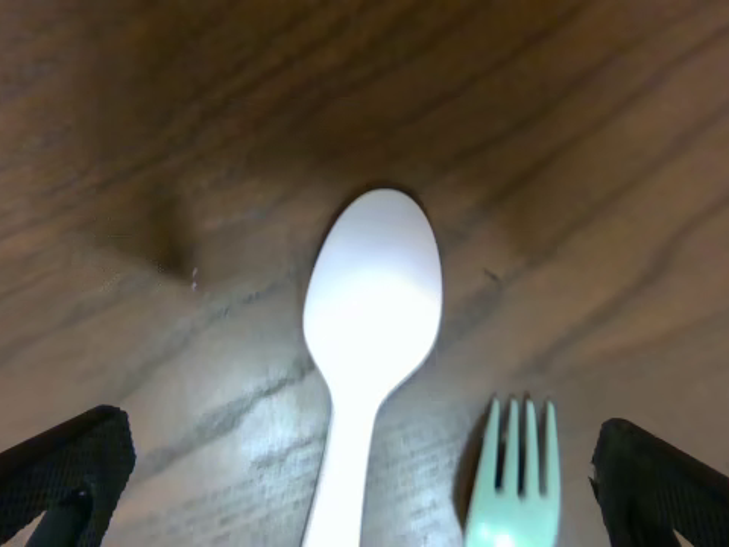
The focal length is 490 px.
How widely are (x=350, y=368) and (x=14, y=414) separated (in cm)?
9.3

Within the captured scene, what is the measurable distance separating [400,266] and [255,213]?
0.122 feet

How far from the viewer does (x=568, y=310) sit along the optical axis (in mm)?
129

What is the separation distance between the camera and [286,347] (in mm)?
130

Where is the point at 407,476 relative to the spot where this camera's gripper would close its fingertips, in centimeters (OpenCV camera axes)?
(1.4, 2.4, 4.8)

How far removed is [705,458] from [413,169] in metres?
0.12

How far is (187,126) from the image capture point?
0.371 feet

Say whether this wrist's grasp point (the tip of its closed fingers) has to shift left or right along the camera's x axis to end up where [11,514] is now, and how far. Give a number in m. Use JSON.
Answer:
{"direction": "left", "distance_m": 0.047}

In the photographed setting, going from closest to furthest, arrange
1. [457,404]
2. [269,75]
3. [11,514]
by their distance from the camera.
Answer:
[11,514] < [269,75] < [457,404]

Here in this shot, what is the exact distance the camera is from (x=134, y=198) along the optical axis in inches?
4.61

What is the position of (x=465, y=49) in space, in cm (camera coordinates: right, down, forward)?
(2.3, -5.0, 11.0)

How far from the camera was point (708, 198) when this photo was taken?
0.401 feet

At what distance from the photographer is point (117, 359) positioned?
0.13 meters

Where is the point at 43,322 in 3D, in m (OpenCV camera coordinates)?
(-0.083, 0.013, 0.125)

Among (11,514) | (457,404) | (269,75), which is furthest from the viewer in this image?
(457,404)

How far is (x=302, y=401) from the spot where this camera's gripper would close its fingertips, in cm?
4.2

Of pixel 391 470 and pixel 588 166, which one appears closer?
pixel 588 166

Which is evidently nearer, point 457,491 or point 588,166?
point 588,166

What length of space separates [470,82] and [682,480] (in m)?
0.09

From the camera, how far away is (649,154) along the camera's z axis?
0.12 meters

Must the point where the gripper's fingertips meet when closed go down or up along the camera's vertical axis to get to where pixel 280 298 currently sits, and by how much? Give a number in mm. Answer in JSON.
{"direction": "up", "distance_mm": 28}

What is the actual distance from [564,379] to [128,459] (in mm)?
109

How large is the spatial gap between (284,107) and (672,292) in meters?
0.11

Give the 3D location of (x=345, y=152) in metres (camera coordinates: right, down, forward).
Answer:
(-0.004, -0.028, 0.116)

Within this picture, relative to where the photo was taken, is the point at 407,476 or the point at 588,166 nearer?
the point at 588,166

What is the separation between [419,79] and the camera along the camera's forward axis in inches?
4.41

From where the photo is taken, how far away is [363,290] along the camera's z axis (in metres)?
0.12
